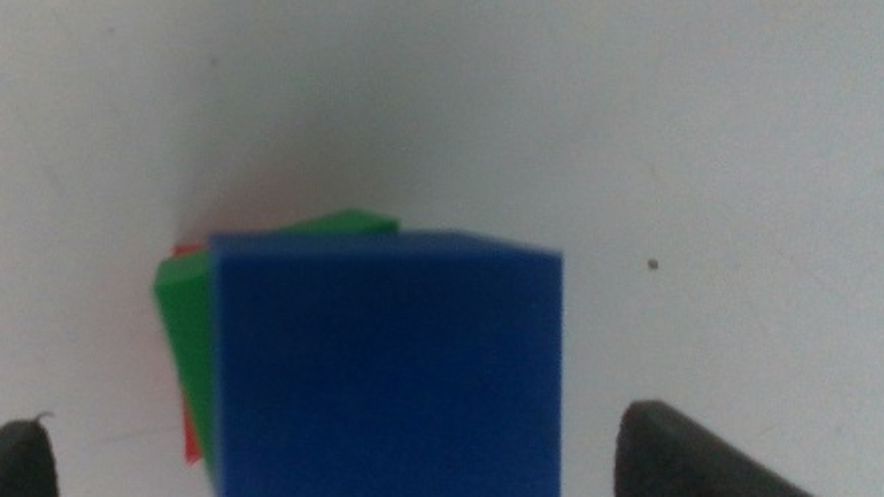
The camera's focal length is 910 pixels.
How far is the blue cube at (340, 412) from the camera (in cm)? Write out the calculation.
Physical size: about 5.3 cm
Endpoints: (217, 415), (560, 409)
Size in pixels = sqrt((560 - 217)^2 + (415 - 409)^2) = 343 px
Distance from the camera = focal length * physical size / size in pixels = 910 * 5.3 / 343 = 14.1 cm
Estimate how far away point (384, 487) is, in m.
0.136
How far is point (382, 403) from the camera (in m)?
0.134
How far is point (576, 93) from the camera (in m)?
0.284
